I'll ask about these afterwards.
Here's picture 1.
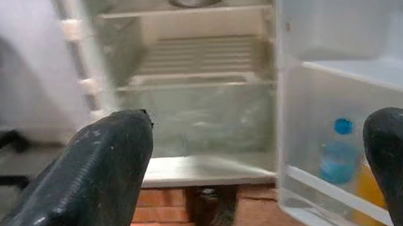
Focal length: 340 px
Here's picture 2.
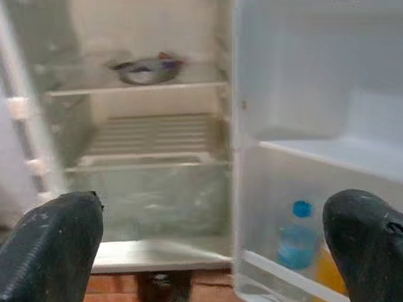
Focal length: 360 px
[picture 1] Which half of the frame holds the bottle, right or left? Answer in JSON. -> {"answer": "right"}
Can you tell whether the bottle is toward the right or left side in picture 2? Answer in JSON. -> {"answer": "right"}
